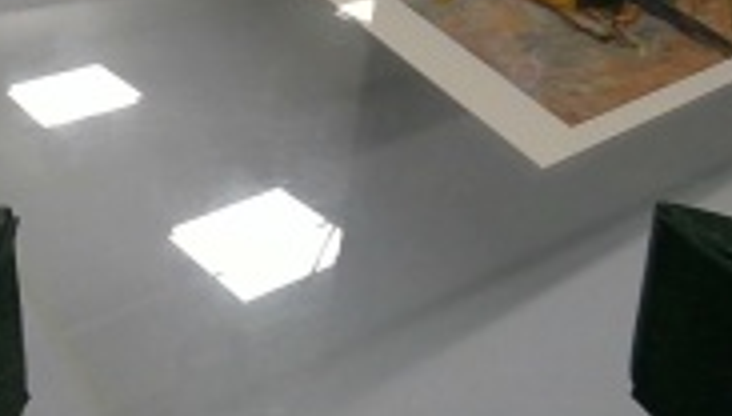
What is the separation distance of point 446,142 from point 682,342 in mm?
126

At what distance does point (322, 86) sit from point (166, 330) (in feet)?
0.26

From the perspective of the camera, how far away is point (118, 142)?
0.18 meters

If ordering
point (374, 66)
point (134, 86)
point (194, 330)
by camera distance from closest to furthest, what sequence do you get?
1. point (194, 330)
2. point (134, 86)
3. point (374, 66)

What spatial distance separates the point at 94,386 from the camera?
15.0 centimetres

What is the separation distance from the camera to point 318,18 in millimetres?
225

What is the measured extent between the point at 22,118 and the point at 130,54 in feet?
0.10

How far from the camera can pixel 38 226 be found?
6.41 inches

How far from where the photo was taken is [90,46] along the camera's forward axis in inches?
7.56

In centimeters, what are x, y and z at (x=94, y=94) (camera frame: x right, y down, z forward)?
(-6.0, -2.5, 18.5)

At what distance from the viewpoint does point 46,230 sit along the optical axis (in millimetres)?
163

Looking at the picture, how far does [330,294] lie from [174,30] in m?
0.07

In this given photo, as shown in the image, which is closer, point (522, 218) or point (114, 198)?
point (114, 198)

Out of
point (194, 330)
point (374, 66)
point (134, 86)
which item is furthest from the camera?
point (374, 66)

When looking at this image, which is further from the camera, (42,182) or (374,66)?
(374,66)

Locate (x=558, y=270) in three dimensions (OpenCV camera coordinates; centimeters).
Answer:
(4.3, 1.4, 20.7)

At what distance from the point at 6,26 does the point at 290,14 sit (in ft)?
0.23

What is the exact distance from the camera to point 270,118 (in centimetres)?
20.0

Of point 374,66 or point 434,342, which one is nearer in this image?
point 434,342

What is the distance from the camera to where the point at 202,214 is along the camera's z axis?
7.04 inches

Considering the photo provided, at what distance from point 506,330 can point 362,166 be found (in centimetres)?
4.8

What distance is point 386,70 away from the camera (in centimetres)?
22.4

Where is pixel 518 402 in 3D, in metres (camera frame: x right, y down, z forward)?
(0.030, 0.040, 0.183)
